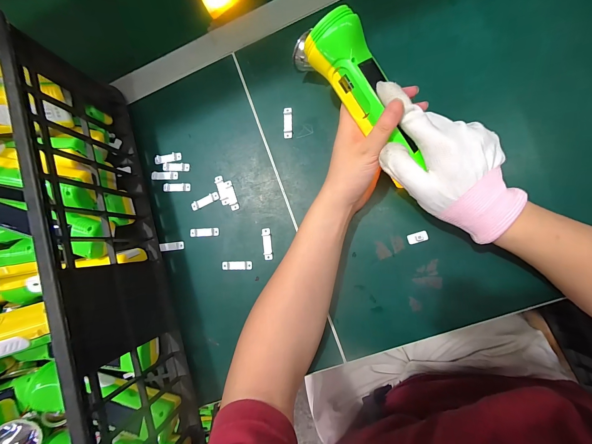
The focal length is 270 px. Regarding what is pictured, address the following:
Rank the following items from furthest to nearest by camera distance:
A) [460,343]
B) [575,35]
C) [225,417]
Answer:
[460,343] → [575,35] → [225,417]

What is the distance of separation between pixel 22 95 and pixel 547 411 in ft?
1.67

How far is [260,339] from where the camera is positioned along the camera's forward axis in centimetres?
24.9

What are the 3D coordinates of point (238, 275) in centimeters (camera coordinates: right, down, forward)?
(-6.9, 6.4, 32.0)

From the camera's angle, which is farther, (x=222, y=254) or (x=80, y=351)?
(x=222, y=254)

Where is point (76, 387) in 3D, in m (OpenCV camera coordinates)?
(-0.162, 0.122, 0.197)

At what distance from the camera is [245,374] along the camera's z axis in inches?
9.66

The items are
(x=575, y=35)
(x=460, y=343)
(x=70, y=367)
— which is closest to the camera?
(x=70, y=367)

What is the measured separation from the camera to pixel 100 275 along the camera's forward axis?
0.833 feet

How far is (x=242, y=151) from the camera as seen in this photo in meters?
0.33

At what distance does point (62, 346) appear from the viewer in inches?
7.77

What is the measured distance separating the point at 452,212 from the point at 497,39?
215mm

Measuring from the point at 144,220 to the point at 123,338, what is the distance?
0.465 feet

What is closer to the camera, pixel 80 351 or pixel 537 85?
pixel 80 351

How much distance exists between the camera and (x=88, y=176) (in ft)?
0.93

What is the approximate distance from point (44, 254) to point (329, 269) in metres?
0.24

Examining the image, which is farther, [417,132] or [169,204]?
[169,204]

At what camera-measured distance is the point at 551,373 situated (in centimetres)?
34.4

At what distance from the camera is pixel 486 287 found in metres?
0.27

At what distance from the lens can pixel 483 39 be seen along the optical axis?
0.951ft

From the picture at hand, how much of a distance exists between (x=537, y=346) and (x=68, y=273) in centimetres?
55.3

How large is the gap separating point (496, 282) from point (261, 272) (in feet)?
0.81

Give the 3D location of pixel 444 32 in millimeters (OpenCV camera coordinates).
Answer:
(163, -207, 291)
